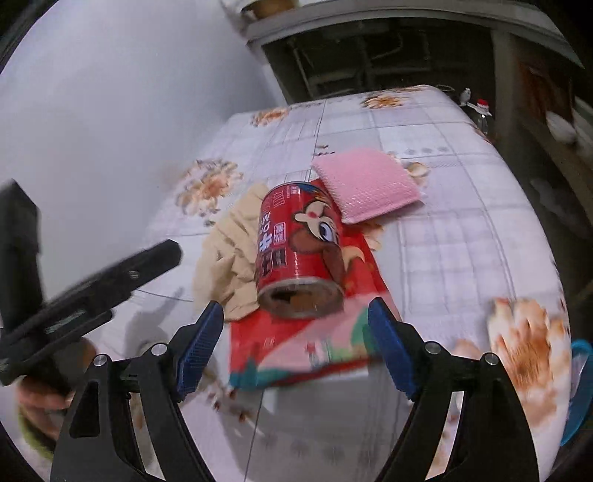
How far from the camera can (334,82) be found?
1.14m

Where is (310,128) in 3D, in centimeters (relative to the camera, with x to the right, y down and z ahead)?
(3.1, -21.6, 38.4)

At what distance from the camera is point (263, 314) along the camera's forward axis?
189mm

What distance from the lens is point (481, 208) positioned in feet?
0.56

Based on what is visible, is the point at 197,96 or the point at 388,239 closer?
the point at 388,239

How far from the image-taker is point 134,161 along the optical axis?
343 mm

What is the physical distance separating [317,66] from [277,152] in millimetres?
1192

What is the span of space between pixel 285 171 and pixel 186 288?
0.21 m

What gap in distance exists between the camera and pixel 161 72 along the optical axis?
1.164 feet

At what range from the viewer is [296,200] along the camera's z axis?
165mm

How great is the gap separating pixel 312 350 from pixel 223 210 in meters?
0.23

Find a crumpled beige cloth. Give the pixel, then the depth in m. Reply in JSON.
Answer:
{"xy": [226, 259], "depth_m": 0.199}

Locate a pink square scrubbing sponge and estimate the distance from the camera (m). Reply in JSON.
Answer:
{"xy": [366, 185], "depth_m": 0.200}

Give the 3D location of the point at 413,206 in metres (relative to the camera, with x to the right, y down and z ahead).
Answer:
(0.120, -0.038, 0.203)

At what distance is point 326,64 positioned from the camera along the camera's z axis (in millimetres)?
1053

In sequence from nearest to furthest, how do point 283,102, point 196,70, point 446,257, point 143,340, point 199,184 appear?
point 446,257 < point 143,340 < point 199,184 < point 196,70 < point 283,102

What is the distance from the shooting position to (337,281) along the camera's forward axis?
5.56 inches

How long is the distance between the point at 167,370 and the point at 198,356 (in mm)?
17
